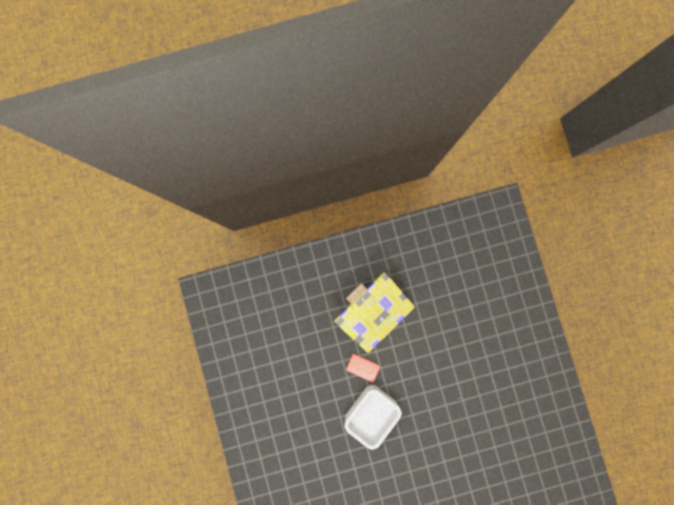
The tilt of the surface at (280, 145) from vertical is 0 degrees.
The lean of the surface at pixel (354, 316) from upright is 53 degrees.
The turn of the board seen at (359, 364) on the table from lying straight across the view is 24 degrees.
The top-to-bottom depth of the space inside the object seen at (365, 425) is 5 centimetres.
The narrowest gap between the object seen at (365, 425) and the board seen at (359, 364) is 1 centimetre.
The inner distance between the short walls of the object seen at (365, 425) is 10 centimetres.
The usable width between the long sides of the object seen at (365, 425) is 8 centimetres.
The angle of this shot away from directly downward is 3 degrees.
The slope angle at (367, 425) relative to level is 0 degrees.
